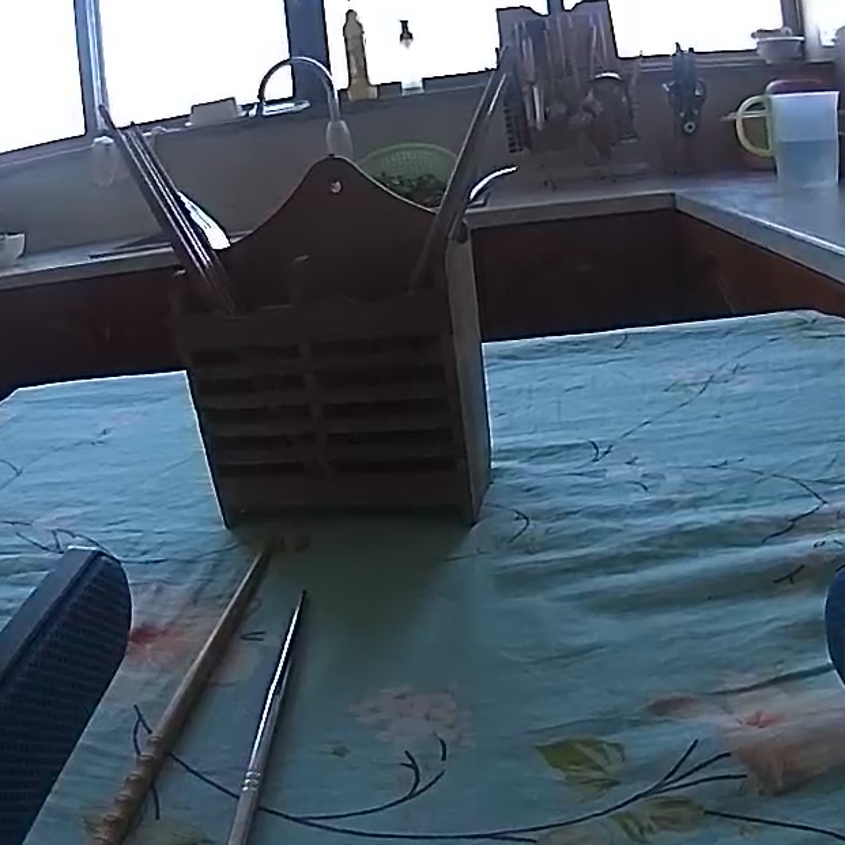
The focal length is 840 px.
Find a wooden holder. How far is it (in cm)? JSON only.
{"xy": [336, 395], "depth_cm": 40.9}
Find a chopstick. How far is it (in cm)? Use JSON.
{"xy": [268, 720], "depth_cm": 26.0}
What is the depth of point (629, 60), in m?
1.837
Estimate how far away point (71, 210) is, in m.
2.052
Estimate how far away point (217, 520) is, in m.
0.438
